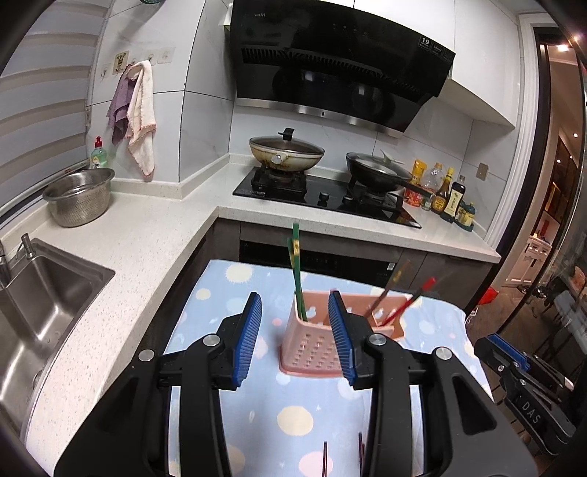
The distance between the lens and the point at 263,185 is 0.87 metres.
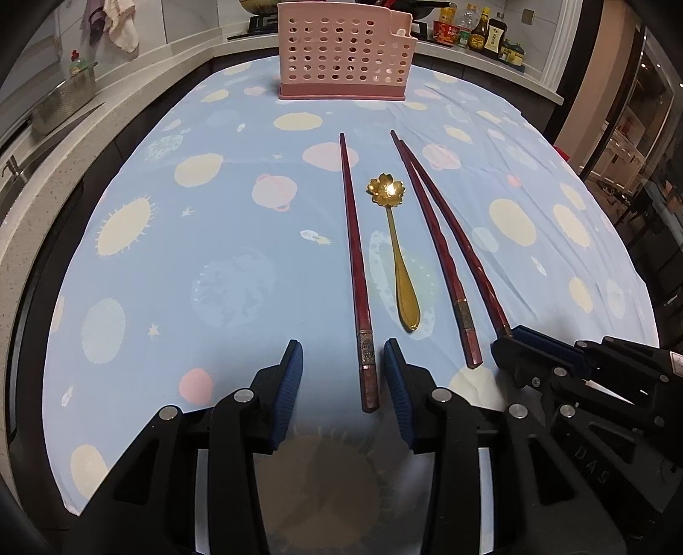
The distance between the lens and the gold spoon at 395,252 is 0.16 metres.
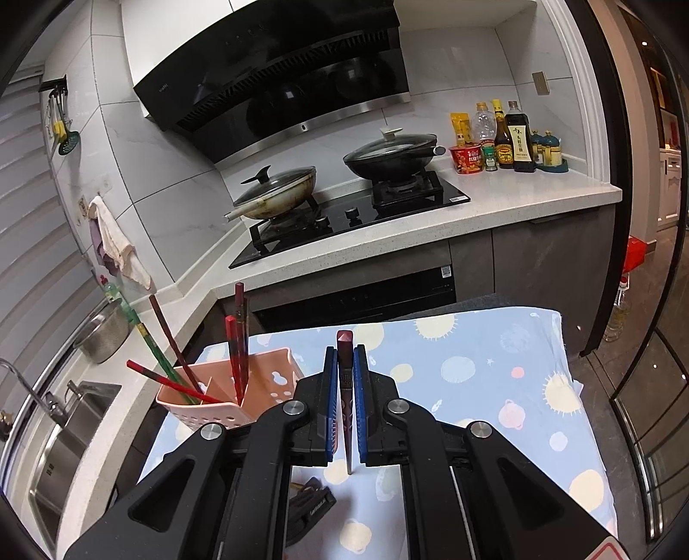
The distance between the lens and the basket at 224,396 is 0.30 metres.
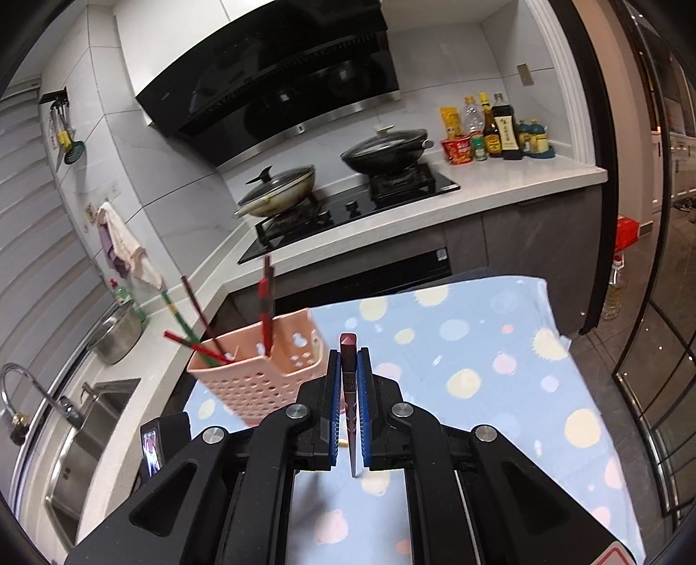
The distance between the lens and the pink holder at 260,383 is 0.30 metres.
